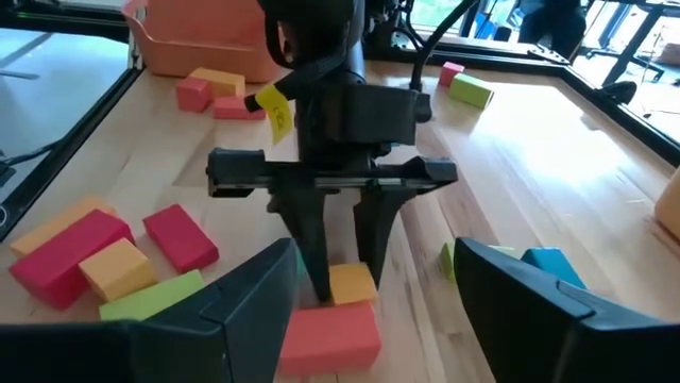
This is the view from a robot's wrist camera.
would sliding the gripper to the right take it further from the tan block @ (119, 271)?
yes
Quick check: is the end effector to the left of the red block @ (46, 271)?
no
